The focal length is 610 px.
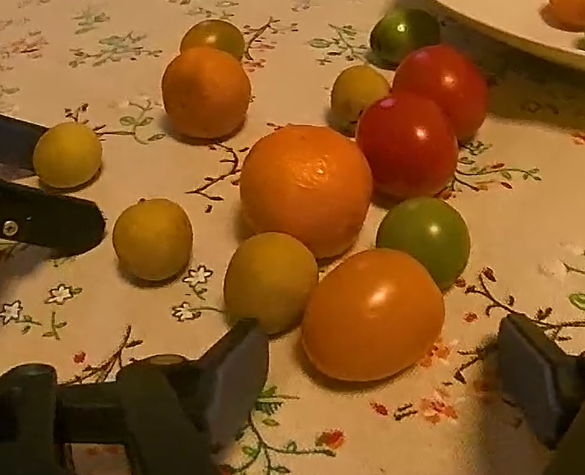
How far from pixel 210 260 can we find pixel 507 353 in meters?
0.106

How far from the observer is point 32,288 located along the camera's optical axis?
19.3 centimetres

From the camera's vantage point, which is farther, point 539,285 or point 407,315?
point 539,285

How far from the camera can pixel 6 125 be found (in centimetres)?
21.4

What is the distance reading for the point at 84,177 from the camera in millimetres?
225

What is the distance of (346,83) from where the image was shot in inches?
9.32

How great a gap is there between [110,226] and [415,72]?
125 millimetres

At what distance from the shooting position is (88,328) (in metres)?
0.180

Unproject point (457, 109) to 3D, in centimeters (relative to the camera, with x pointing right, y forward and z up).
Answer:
(5.9, 21.2, 4.6)

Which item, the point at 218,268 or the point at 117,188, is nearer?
the point at 218,268

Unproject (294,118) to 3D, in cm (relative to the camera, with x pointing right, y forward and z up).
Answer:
(0.0, 25.3, 4.9)

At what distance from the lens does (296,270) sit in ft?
0.536

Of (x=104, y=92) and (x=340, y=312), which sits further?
(x=104, y=92)

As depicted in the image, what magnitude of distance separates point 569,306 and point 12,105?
10.47 inches

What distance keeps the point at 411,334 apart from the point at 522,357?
0.038m

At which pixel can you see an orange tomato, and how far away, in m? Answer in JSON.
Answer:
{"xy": [372, 315], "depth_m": 0.146}

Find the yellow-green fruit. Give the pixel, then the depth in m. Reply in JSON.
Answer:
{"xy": [68, 154], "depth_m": 0.219}

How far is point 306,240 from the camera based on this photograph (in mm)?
179

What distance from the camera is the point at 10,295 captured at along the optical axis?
0.629 feet
